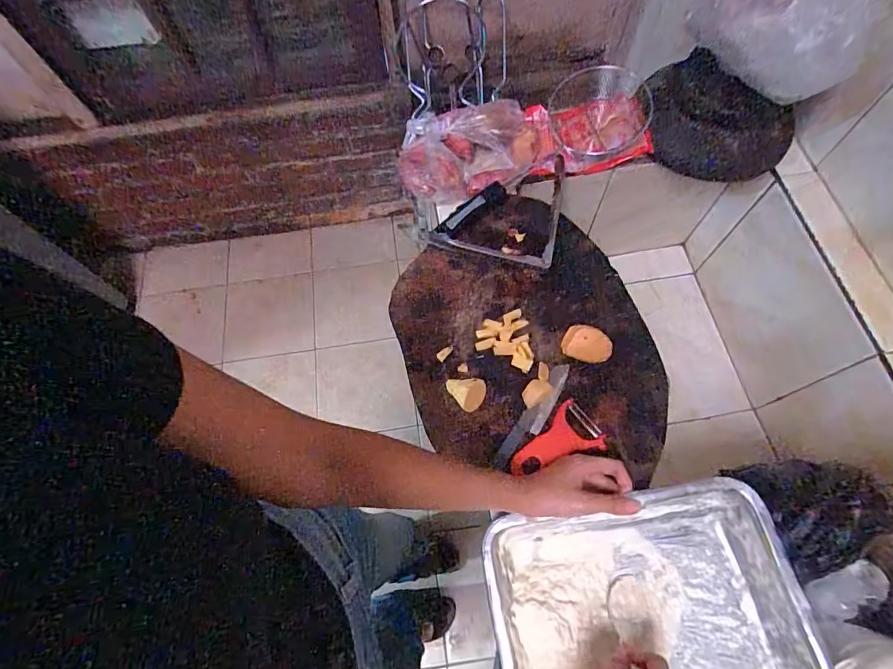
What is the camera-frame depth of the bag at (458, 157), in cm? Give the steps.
Edge pixels: (398, 173), (536, 137)
Real size parallel to the image plane ≈ 21.9 cm
Apparent size = √((536 − 398)² + (173 − 137)²) = 143 px
Focal length ≈ 460 px
Distance from the camera = focal length × real size / apparent size = 460 × 21.9 / 143 = 70.4 cm
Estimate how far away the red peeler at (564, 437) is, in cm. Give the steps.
Edge pixels: (509, 465), (606, 438)
Real size parallel to the image plane ≈ 11.6 cm
Apparent size = √((606 − 509)² + (465 − 438)²) = 101 px
Distance from the camera = focal length × real size / apparent size = 460 × 11.6 / 101 = 52.8 cm
